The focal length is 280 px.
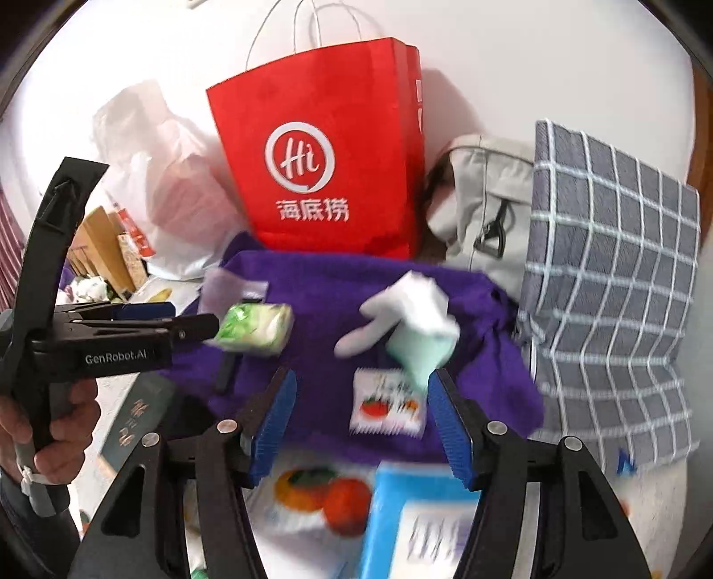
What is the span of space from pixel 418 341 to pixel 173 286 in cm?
40.7

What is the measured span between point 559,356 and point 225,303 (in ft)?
1.235

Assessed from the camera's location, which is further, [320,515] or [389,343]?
[389,343]

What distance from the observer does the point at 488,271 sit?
269 millimetres

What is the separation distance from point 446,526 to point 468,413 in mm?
94

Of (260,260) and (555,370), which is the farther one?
(260,260)

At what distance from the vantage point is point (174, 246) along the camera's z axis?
0.317 metres

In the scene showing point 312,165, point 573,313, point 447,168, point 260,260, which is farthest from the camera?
point 260,260

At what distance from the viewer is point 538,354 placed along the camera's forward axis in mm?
202

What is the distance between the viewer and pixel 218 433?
6.6cm

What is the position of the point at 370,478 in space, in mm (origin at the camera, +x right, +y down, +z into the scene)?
(6, 138, 185)

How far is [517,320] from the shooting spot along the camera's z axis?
0.222m

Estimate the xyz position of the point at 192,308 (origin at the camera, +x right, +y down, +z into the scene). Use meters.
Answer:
(-0.202, 0.006, 0.282)

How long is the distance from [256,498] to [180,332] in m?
0.152

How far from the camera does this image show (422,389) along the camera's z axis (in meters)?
0.215

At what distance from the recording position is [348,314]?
30.2 centimetres

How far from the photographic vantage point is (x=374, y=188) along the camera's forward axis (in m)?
0.264
